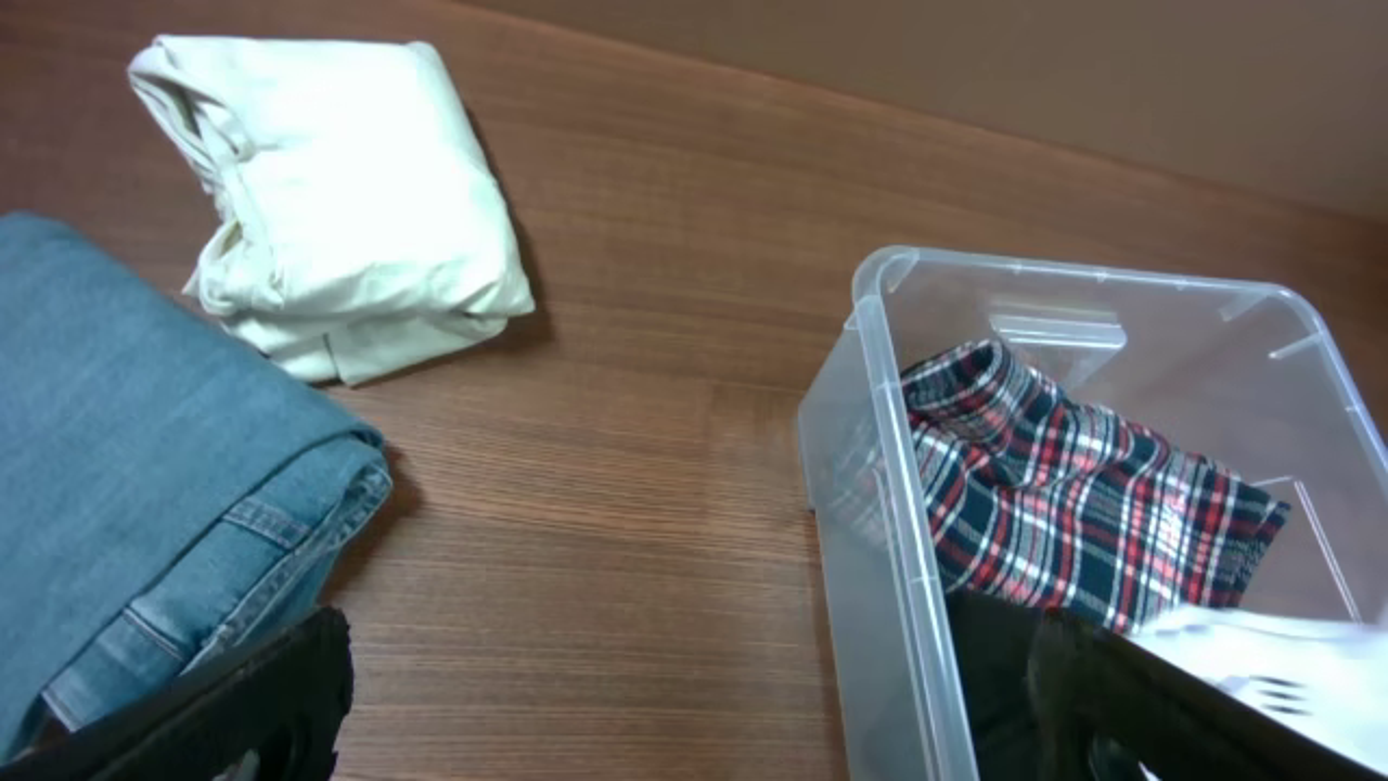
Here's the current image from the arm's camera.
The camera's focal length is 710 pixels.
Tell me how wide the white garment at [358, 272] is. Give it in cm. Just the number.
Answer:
13.5
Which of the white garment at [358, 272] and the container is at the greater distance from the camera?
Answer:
container
